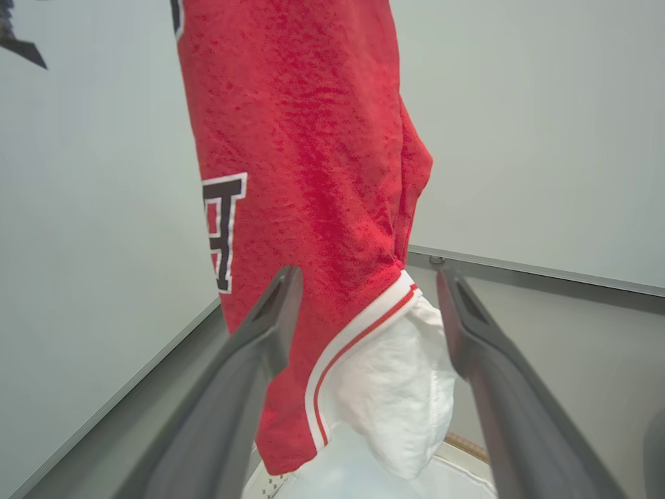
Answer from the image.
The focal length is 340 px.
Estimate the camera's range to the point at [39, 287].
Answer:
17.9 in from the camera.
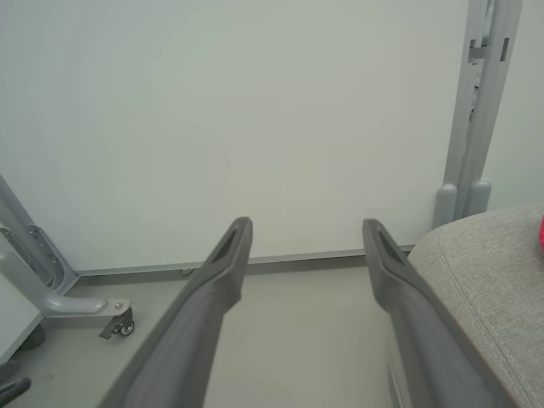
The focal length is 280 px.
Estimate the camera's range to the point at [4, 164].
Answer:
24.0 in from the camera.
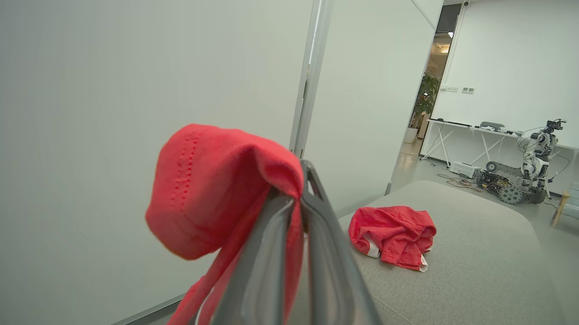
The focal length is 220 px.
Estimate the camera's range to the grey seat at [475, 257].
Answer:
21.1 in from the camera.
